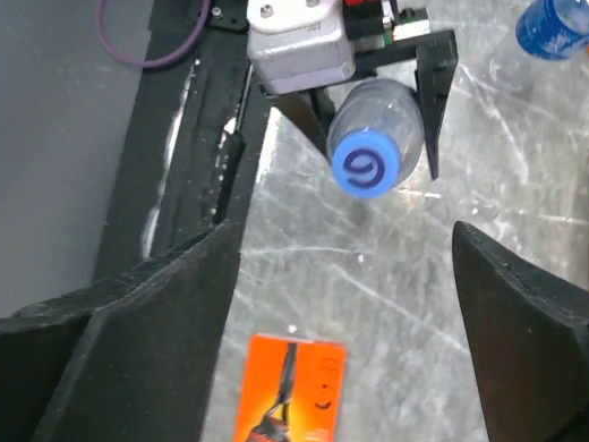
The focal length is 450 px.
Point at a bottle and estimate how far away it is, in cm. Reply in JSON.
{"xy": [575, 9], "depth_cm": 37.1}
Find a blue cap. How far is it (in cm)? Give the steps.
Location: (367, 158)
Edge pixels: (332, 163), (400, 163)
Size in pixels = 400 - 332 = 68 px
Actual size ≈ 3.1 cm
Distance = focal length * actual size / size in pixels = 450 * 3.1 / 68 = 20.5 cm
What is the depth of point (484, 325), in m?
0.108
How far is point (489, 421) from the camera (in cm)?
10.4
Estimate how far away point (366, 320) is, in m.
0.491
